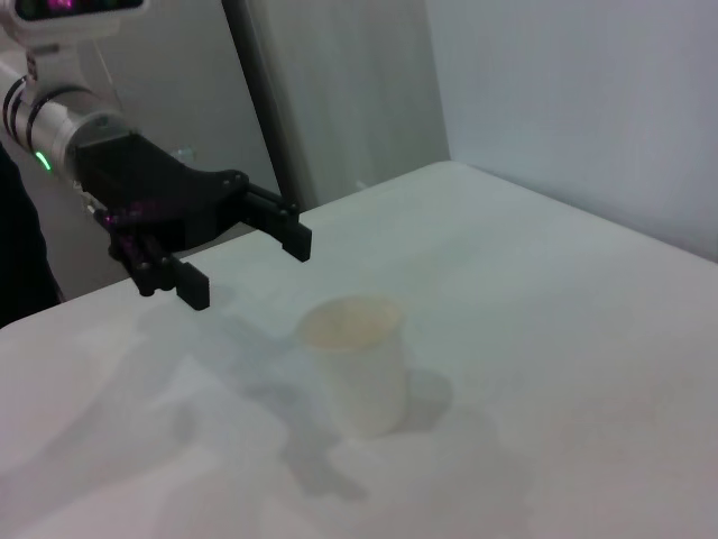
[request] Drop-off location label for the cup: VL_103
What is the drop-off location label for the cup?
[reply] The drop-off location label for the cup is VL_103.
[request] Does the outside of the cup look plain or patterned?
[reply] The outside of the cup looks plain, with no visible pattern.
[request] Of the two, the point at (246,71) and the point at (94,462), which is closest to the camera?
[reply] point at (94,462)
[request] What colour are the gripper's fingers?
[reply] The gripper's fingers are black.
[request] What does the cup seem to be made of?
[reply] Paper or thin plastic
[request] Which is at a greater distance from the camera, the cup at (353,359) or the point at (544,189)?
[reply] point at (544,189)
[request] closer to camera: the point at (686,356) or the point at (211,62)?
[reply] point at (686,356)
